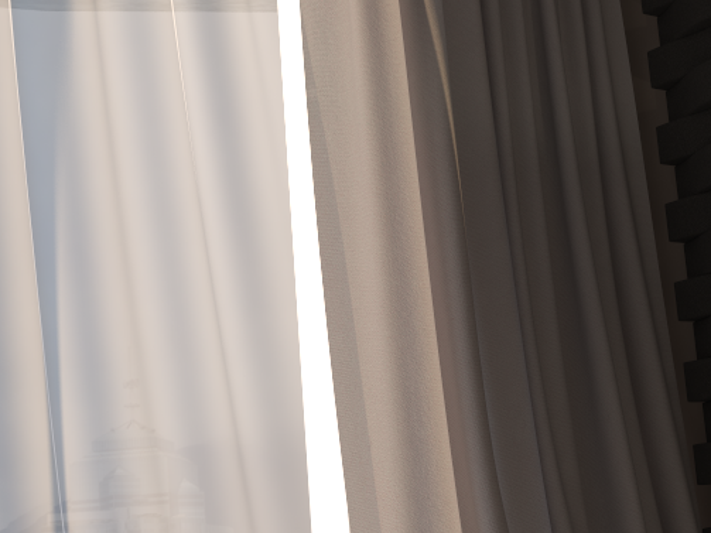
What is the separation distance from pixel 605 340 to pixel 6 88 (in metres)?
1.38

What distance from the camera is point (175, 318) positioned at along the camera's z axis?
7.68 ft

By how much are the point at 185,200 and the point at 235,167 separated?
0.16 metres

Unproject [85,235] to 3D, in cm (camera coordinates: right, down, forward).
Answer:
(-46, -5, 226)

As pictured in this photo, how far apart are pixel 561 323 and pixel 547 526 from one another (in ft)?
1.74

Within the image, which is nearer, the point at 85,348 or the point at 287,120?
the point at 85,348

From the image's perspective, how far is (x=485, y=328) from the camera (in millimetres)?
2709

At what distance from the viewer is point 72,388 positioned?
7.34 ft

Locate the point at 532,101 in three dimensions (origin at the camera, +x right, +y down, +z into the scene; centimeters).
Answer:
(42, -40, 295)

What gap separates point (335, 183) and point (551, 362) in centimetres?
65

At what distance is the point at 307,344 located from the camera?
249 cm

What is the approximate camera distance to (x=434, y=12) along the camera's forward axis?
278cm

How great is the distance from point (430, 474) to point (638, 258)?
860 millimetres

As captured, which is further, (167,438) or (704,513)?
(704,513)

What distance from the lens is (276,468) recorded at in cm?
242

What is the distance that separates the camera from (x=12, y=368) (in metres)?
2.11

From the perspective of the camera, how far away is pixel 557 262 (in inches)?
116

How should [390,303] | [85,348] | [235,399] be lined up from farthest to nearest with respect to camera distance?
[390,303] → [235,399] → [85,348]

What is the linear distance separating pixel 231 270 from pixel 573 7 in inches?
48.3

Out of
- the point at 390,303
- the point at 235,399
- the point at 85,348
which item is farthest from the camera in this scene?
the point at 390,303

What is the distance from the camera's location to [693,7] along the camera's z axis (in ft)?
9.67

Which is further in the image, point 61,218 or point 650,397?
point 650,397

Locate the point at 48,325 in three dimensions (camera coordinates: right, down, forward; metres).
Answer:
(-0.52, 0.10, 2.24)
